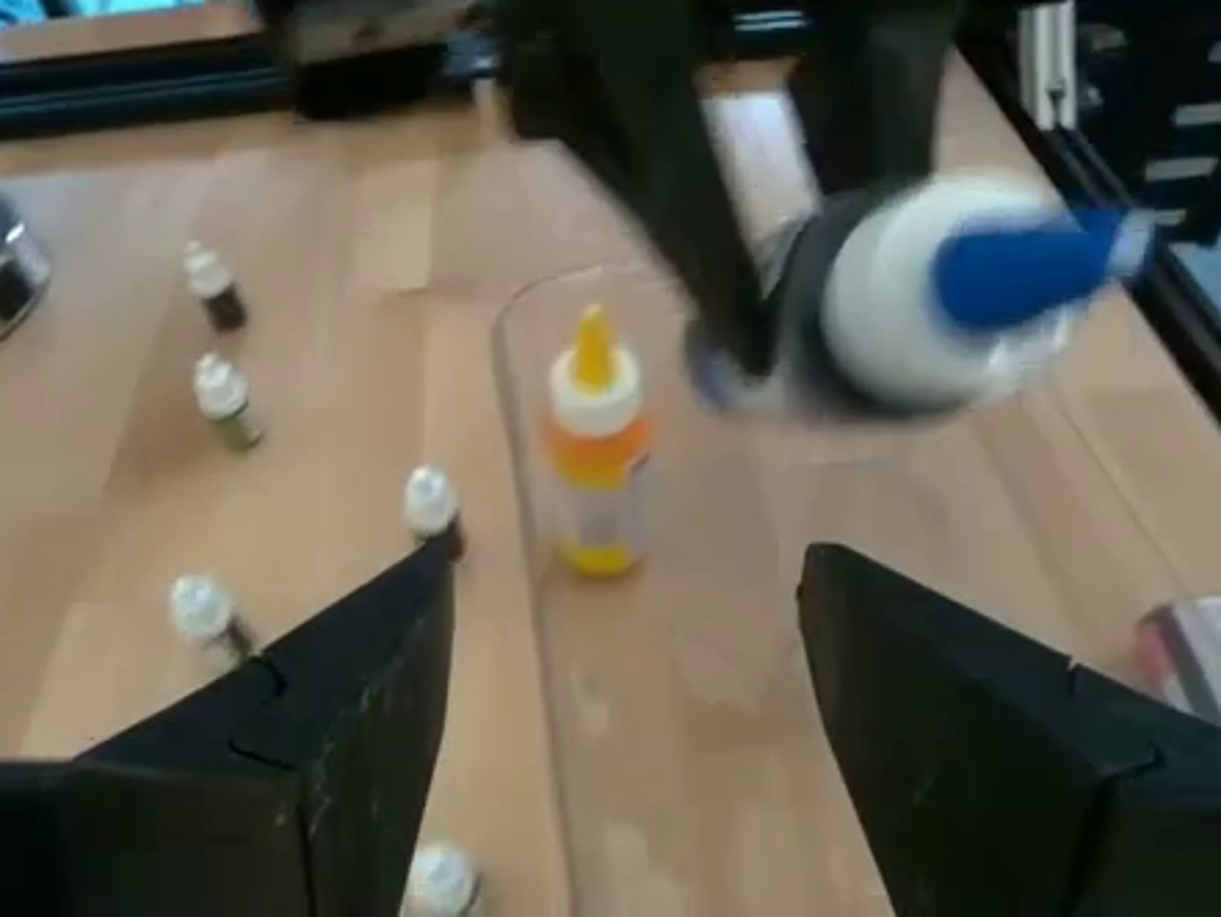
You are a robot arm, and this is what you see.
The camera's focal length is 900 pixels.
<question>With respect to the orange-tipped bottle at (598, 423), what is the relative position of the tiny white-capped bottle at (222, 388) along the camera's left/right, up/down and forward/back axes? (in centimetres)</question>
<answer>left 15.0, up 1.6, forward 10.4</answer>
<question>Is the orange-tipped bottle at (598, 423) too wide to go between the gripper's fingers at their full opening of 2 centimetres?</question>
<answer>yes</answer>
